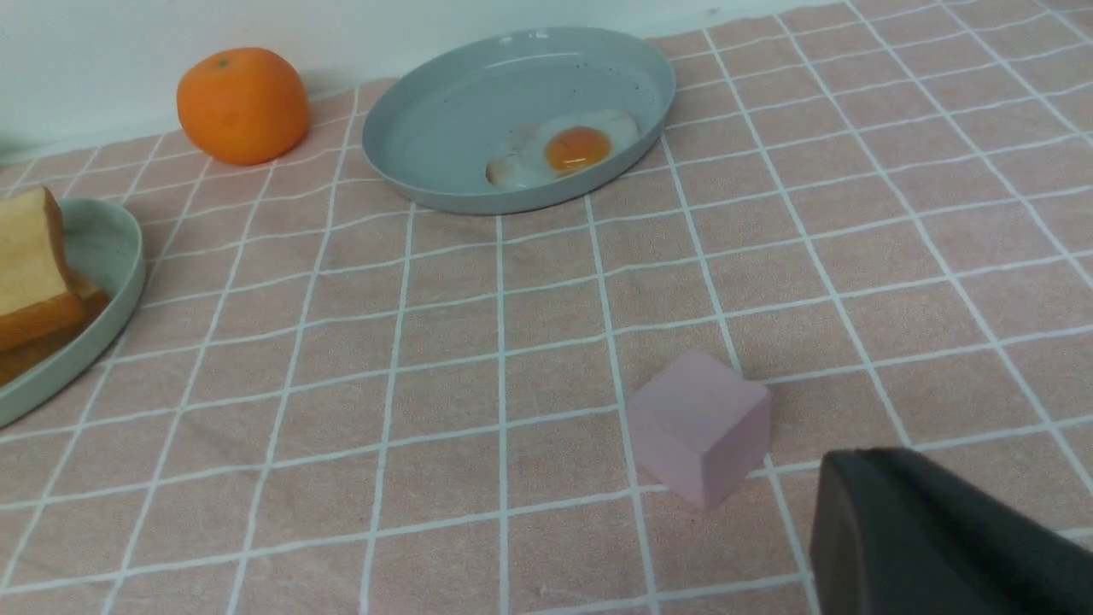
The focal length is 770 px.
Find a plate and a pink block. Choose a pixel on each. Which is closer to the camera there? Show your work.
Plate: pixel (529, 75), depth ≈ 51.8 cm
Pink block: pixel (696, 411), depth ≈ 25.0 cm
Comparison: 25.0 < 51.8
Closer: pink block
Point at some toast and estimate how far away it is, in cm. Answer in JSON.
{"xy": [39, 300], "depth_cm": 35.5}
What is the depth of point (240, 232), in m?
0.443
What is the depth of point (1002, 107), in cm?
40.5
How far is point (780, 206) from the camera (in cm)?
37.8
